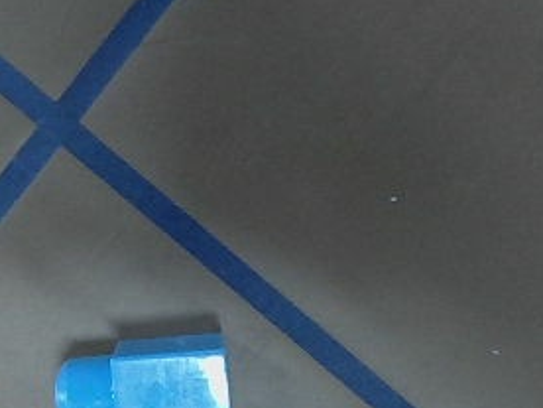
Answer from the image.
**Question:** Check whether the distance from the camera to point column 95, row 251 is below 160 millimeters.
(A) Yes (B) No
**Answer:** (B)

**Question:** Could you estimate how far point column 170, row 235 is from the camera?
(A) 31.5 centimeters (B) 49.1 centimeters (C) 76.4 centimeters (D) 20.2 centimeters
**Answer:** (A)

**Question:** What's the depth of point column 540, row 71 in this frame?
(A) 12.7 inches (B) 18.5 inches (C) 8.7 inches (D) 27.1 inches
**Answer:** (A)

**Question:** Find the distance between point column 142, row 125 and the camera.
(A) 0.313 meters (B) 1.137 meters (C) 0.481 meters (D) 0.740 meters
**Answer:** (A)

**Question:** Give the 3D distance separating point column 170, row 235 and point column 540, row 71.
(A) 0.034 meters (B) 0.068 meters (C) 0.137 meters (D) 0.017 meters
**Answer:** (C)

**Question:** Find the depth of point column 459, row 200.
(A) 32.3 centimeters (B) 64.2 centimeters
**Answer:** (A)

